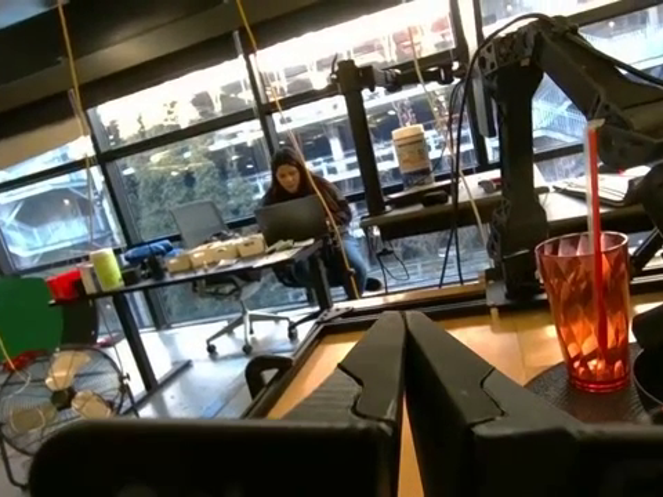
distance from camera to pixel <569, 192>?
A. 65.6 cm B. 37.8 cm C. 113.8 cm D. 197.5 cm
C
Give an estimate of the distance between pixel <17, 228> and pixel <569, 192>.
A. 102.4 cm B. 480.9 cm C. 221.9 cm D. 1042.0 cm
B
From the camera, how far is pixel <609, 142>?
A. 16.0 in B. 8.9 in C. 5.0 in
A
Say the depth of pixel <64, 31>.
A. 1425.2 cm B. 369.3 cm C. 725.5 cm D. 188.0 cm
B
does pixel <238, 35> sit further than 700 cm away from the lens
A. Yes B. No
B
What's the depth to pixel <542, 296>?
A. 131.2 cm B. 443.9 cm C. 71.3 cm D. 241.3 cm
C
